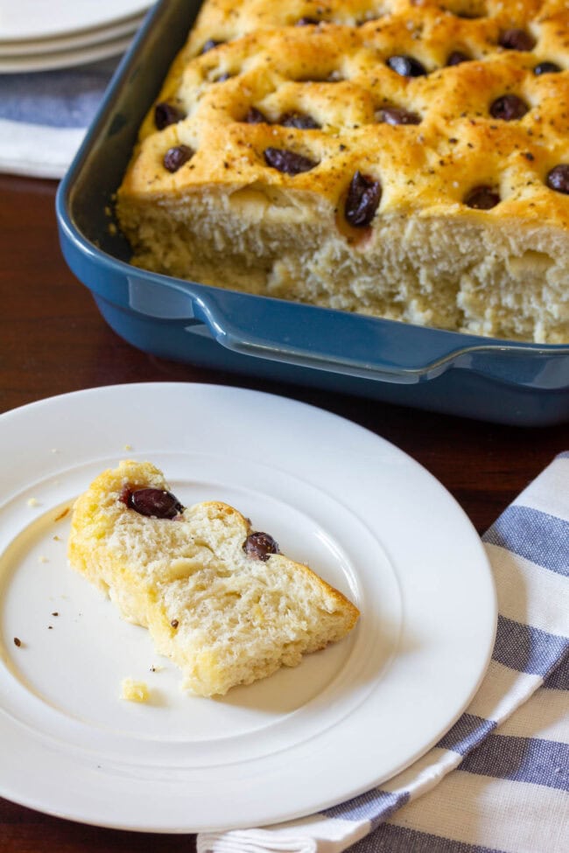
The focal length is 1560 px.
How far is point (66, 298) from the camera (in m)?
0.925
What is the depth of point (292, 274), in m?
0.862
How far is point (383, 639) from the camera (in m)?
0.702
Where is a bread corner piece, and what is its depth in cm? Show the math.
Location: (202, 583)
Endpoints: (73, 507), (315, 649)
Apparent size = sqrt((315 - 73)^2 + (649 - 507)^2) = 281 px
Actual size: about 12.5 cm
Depth = focal length * actual size / apparent size = 1560 * 12.5 / 281 = 69.4 cm
